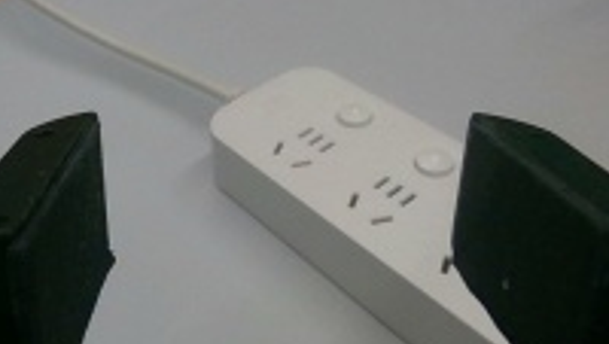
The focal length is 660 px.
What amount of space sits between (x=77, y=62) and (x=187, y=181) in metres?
0.139

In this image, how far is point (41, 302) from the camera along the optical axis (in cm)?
7.6

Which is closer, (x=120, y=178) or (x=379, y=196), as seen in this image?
(x=379, y=196)

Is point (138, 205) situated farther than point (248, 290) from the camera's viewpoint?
Yes

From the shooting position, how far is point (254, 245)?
275 millimetres

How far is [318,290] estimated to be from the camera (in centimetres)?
25.5

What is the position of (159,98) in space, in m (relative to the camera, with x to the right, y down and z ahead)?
(-0.080, -0.040, 0.358)

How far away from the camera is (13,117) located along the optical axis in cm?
35.1

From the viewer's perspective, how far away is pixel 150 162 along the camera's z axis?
0.316m

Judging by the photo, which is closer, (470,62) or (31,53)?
(470,62)

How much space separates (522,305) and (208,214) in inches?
8.10

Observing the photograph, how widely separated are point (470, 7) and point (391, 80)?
9.4 cm

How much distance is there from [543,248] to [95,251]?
65mm

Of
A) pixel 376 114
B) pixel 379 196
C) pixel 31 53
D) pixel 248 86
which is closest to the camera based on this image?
pixel 379 196

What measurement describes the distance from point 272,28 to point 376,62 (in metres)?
0.073

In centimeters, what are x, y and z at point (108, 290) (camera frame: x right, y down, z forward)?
(-7.9, 4.8, 25.8)

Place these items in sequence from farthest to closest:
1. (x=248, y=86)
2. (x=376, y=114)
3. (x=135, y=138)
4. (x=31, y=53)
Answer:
1. (x=31, y=53)
2. (x=248, y=86)
3. (x=135, y=138)
4. (x=376, y=114)

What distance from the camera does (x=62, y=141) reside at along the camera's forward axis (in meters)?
0.096

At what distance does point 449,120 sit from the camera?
33.4 cm

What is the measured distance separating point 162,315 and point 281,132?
0.090 m

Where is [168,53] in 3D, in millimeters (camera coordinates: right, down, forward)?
(-82, -71, 394)

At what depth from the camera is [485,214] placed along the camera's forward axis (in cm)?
10.7

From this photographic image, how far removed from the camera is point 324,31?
15.91 inches
